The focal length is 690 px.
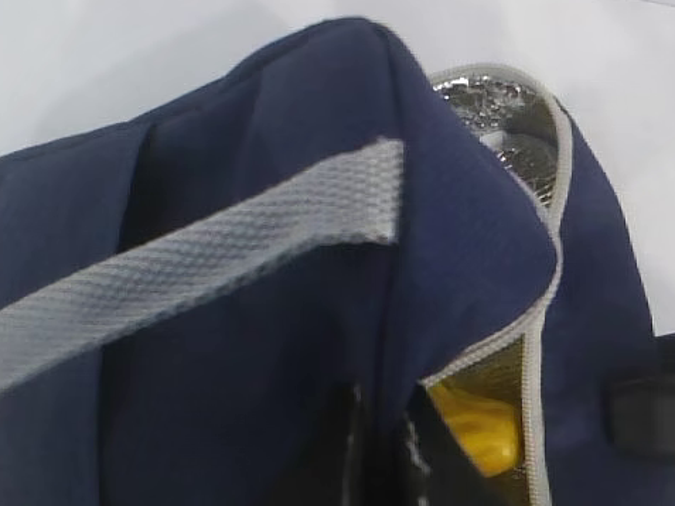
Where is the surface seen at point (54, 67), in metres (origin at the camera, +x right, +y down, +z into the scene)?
(-0.144, -0.095, 0.364)

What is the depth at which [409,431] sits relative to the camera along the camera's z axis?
3.84 inches

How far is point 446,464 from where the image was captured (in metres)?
0.089

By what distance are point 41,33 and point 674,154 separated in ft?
1.528

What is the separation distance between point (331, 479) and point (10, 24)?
35.1 cm

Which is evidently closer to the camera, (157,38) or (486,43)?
(157,38)

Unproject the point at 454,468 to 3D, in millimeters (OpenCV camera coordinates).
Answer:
(15, 27, 88)

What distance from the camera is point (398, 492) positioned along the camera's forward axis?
0.092 m

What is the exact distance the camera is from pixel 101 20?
38.2cm

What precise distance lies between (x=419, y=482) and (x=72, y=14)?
0.361 meters

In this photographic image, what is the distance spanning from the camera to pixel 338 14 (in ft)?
1.482

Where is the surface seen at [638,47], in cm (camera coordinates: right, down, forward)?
(25.2, -17.2, 57.7)

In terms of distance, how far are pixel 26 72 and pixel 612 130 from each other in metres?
0.408

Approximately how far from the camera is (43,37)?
0.366 m

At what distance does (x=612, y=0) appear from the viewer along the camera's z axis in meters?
0.579

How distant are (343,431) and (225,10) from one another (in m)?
0.367

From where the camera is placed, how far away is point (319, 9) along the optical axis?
447 millimetres

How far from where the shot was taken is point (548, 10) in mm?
540

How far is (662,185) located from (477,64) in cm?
18.2
